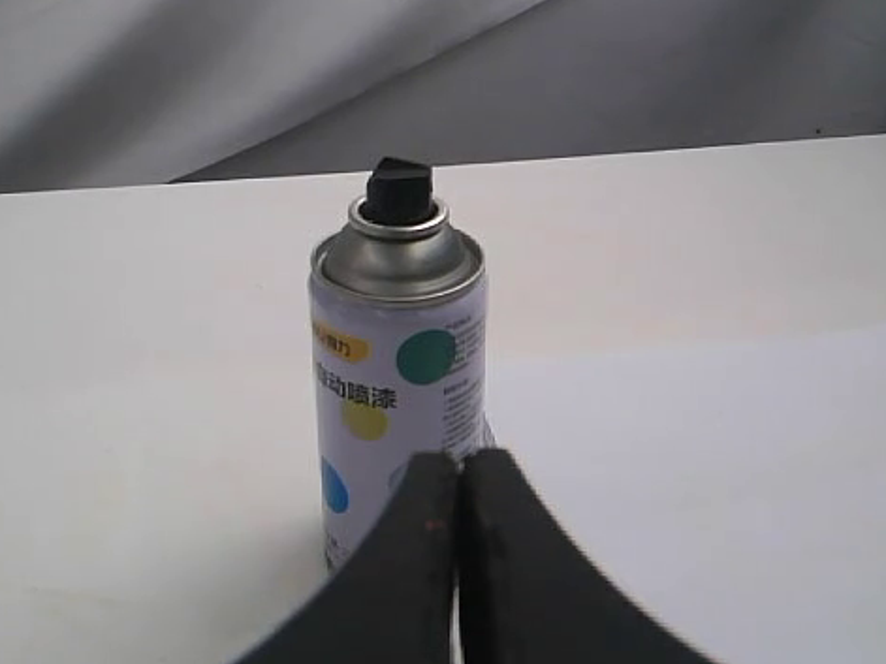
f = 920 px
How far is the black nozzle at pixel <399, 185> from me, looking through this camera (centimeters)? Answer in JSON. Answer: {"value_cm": 28.2}
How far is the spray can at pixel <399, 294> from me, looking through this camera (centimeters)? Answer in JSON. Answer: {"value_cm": 28.1}
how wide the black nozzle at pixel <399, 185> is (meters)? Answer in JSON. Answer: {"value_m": 0.020}
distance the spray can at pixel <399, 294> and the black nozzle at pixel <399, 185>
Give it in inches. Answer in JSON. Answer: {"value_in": 1.3}
